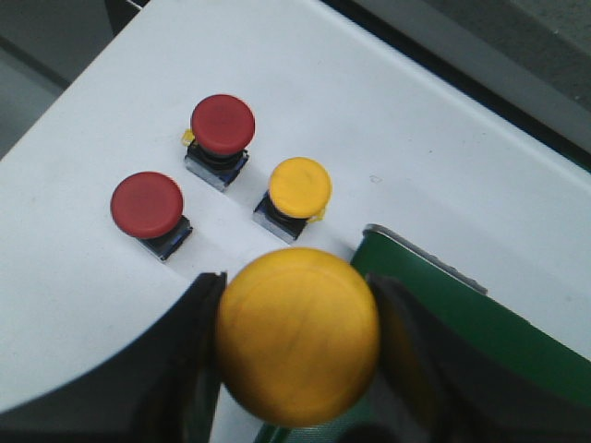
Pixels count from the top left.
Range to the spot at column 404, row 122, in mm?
about 383 millimetres
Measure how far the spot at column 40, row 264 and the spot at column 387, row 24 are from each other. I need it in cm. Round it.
about 33 centimetres
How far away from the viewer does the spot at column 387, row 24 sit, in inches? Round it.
about 16 inches
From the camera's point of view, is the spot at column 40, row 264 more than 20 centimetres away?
yes
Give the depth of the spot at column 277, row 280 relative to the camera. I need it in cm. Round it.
about 10 centimetres
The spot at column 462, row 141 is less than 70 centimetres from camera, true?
yes
